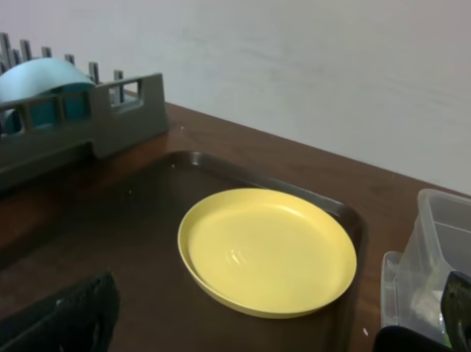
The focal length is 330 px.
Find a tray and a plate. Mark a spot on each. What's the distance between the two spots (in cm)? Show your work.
Tray: at (113, 233), depth ≈ 33.6 cm
Plate: at (266, 247), depth ≈ 35.6 cm
Difference across the image ≈ 15.8 cm
Depth difference = 35.6 − 33.6 = 2.0 cm
Distance = √(difference across the image² + depth difference²) = √(15.8² + 2.0²) = 15.9 cm
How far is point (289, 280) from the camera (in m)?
0.320
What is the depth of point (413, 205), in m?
0.507
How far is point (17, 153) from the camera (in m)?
0.350
